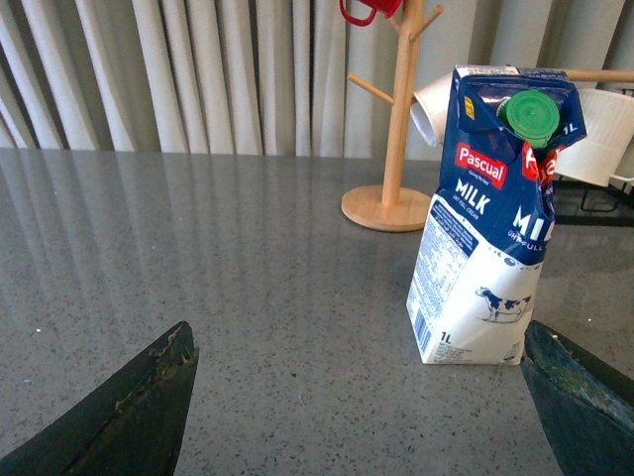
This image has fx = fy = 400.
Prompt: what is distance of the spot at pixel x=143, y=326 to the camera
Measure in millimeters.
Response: about 320mm

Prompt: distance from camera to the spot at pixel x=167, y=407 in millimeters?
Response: about 83mm

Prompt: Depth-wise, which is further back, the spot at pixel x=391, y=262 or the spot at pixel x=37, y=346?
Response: the spot at pixel x=391, y=262

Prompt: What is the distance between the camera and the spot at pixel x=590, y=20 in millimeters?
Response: about 607mm

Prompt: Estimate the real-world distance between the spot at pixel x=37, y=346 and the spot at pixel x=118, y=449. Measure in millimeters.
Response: about 292mm

